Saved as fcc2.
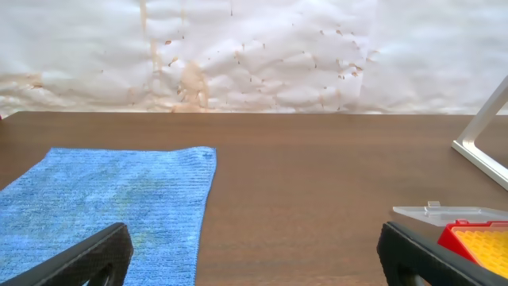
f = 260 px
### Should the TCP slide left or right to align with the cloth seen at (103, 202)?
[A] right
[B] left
[B]

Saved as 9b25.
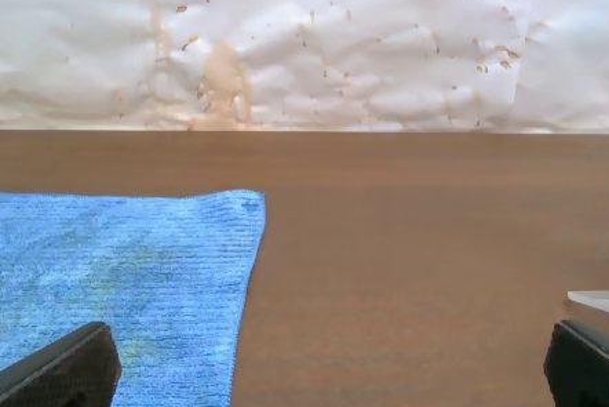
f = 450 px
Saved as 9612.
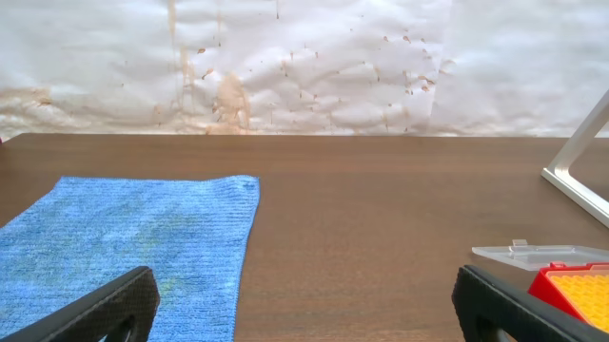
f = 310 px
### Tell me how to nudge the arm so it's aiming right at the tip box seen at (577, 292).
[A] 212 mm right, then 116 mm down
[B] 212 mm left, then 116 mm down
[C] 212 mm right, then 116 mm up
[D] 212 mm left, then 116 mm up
[A]

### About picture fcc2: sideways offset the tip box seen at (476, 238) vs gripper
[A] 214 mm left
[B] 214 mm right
[B]

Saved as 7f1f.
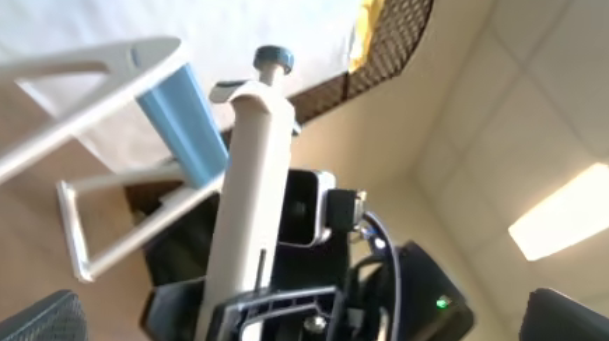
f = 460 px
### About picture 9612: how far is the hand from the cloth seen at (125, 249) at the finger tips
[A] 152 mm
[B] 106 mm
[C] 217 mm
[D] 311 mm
[D]

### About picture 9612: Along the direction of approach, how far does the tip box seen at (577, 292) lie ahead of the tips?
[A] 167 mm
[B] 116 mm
[B]

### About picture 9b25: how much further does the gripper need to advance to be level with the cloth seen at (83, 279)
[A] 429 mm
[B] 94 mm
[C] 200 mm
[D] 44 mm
[C]

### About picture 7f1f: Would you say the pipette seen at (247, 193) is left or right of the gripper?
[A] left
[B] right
[A]

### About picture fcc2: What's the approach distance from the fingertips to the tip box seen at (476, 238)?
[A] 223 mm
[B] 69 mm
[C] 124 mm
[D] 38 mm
[C]

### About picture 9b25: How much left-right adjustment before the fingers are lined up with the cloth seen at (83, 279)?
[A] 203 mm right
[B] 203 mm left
[B]

